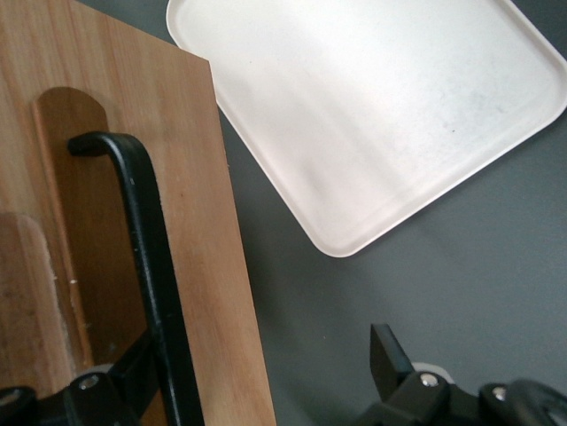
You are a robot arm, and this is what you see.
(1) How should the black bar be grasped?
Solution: Close the gripper around the middle of its long straight section, with a finger on each side.
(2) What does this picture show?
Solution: A wooden piece with a black bar handle is next to a pale, round-cornered tray, with black gripper parts along the bottom edge.
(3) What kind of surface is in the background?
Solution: A plain dark grey surface
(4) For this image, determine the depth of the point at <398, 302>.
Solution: 0.361 m
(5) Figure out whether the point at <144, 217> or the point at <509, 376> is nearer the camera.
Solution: the point at <144, 217>
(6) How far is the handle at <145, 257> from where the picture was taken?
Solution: 0.121 m
